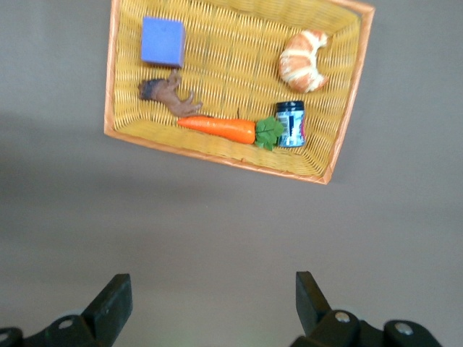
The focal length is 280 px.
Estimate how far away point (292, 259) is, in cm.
58.3
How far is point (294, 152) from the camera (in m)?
0.53
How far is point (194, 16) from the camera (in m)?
0.48
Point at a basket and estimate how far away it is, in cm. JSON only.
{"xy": [236, 37], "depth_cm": 48.7}
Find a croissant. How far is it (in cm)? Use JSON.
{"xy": [299, 72], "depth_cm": 46.0}
